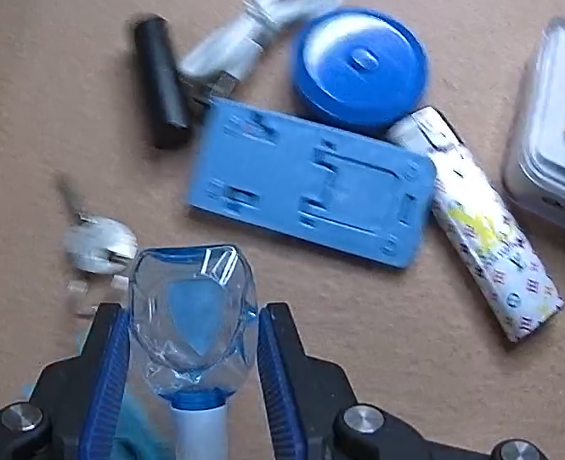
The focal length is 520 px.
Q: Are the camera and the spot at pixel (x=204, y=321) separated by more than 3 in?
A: Yep.
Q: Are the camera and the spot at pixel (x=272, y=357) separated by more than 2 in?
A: Yep.
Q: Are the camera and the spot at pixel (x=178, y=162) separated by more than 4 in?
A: Yep.
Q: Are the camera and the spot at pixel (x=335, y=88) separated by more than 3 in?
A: Yep.
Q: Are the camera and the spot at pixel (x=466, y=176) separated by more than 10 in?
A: Nope.
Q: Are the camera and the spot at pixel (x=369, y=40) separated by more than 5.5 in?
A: Yep.
